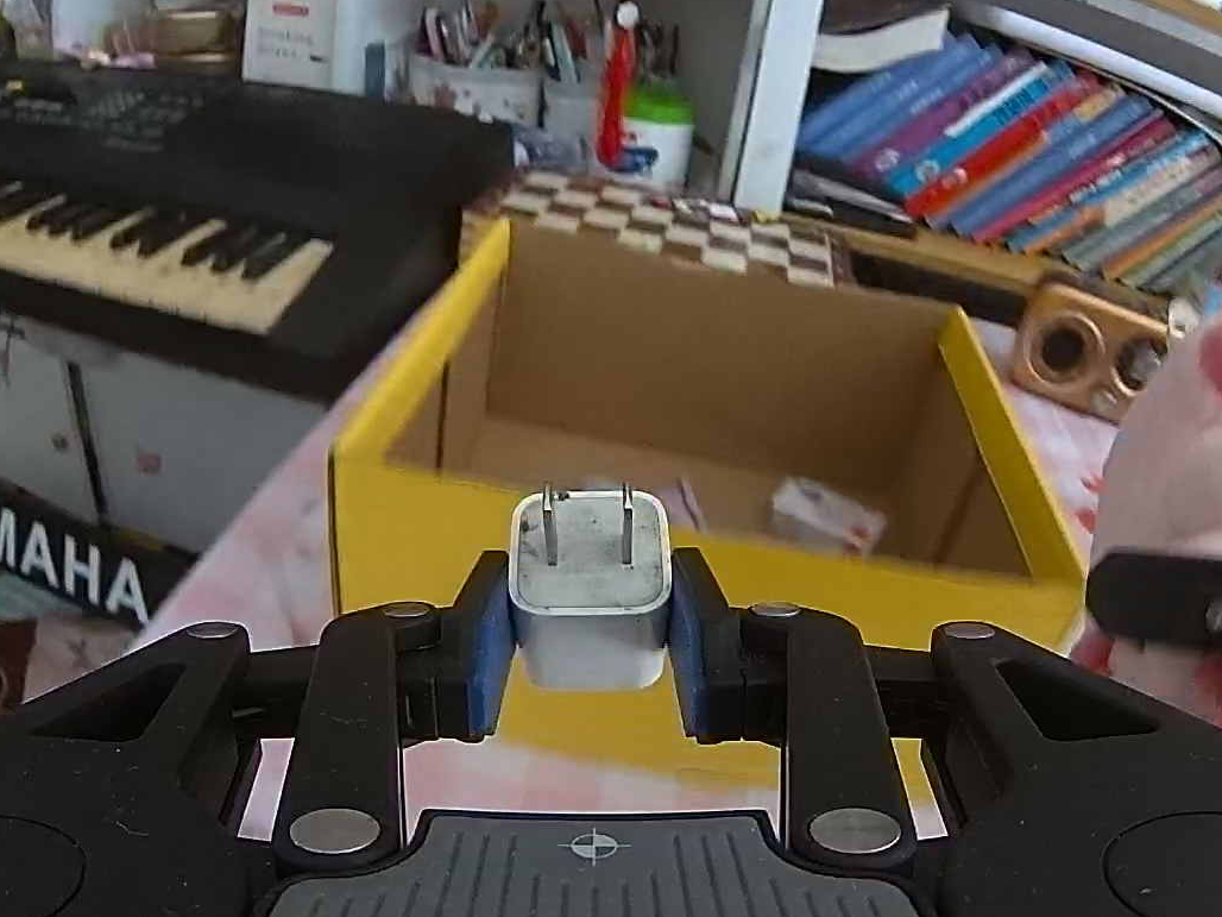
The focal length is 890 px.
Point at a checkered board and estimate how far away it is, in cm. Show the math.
Pixel: (680, 226)
Edge pixels: (513, 189), (845, 268)
Size in the image = √((845 − 513)² + (268 − 189)²) = 341 px
Real size ≈ 25.8 cm
Depth = focal length × real size / size in the image = 890 × 25.8 / 341 = 67.3 cm
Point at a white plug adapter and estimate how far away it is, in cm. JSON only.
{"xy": [591, 589], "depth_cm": 12.3}
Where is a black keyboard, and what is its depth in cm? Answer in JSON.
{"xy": [38, 202], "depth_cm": 60.4}
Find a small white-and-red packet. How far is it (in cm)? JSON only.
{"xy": [829, 512], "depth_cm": 41.9}
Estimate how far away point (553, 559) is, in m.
0.128
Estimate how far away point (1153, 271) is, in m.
0.743
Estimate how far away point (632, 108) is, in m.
0.771
